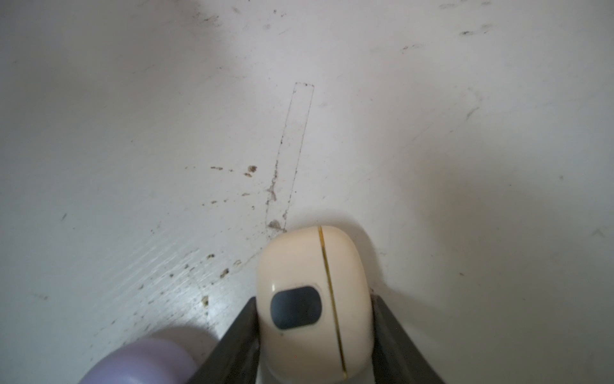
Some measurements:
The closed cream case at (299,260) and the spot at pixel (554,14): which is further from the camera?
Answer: the spot at pixel (554,14)
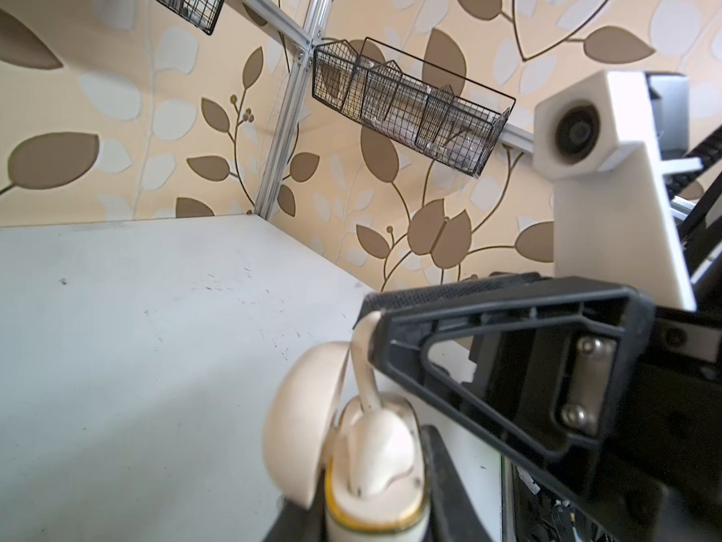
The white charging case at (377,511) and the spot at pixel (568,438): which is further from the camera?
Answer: the spot at pixel (568,438)
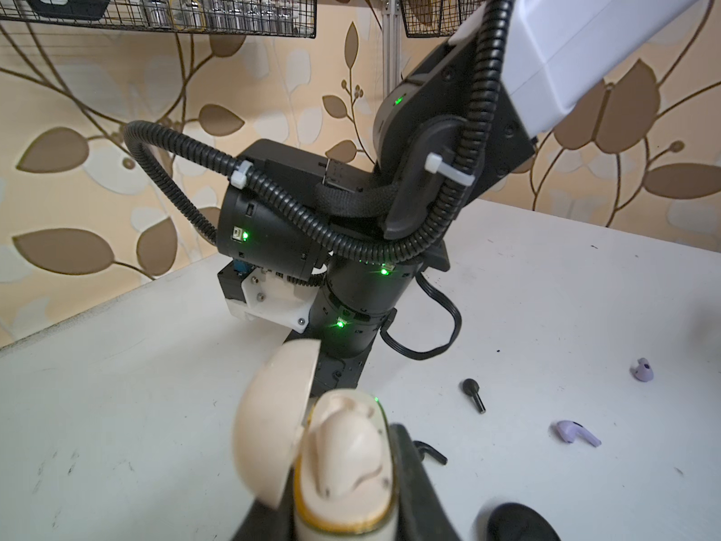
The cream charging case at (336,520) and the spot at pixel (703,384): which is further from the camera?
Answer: the spot at pixel (703,384)
